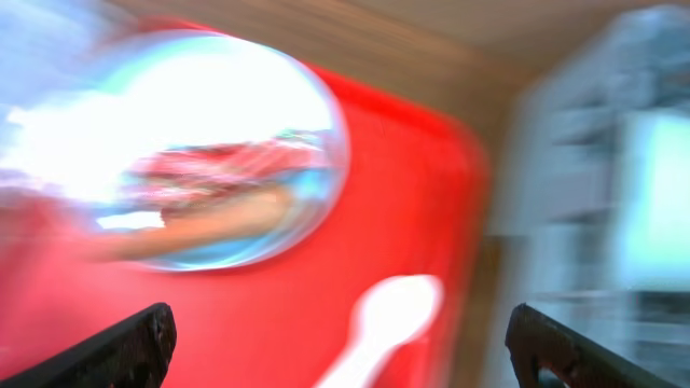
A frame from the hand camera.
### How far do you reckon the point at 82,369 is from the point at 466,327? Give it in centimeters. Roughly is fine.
25 centimeters

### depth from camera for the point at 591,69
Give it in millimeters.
246 millimeters

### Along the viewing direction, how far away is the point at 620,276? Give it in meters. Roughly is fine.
0.19 meters

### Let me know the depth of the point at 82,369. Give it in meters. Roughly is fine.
0.06 meters

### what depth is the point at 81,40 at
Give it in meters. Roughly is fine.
0.26 meters

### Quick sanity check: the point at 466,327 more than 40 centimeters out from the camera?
no

